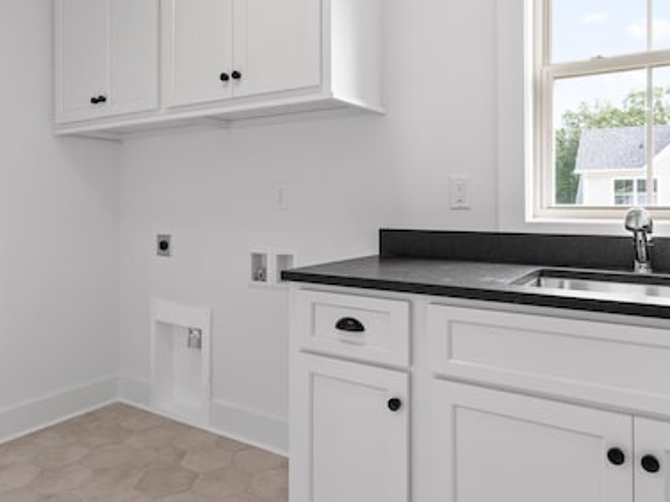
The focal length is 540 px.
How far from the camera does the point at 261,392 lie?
2537mm

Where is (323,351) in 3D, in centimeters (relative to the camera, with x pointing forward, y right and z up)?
(157, -3, -28)

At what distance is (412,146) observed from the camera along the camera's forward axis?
2.07m

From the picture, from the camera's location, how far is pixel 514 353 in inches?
50.9

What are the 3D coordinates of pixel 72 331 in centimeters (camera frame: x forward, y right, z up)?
(287, -139, -42)

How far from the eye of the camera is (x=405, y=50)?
80.3 inches

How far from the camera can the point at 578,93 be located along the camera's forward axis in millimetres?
1899

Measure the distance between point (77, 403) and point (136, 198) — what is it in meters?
1.12

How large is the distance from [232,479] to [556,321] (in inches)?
60.2

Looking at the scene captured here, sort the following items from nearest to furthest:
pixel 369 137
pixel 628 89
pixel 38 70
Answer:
pixel 628 89 < pixel 369 137 < pixel 38 70

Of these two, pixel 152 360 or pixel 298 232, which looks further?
pixel 152 360

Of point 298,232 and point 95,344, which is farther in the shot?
point 95,344

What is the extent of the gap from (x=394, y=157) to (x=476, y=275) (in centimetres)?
71

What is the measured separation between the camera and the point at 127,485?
2.17 meters

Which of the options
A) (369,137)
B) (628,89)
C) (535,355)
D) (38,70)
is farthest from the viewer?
(38,70)

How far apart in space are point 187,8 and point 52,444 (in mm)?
2043

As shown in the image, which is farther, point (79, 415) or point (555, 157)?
point (79, 415)

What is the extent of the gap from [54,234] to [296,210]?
4.39 feet

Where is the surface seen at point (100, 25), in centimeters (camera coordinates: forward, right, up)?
(243, -110, 106)

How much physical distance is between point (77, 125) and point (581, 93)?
2261mm

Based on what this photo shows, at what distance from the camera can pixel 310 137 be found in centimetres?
229

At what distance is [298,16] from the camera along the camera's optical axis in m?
1.81

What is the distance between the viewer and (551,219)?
6.24 ft
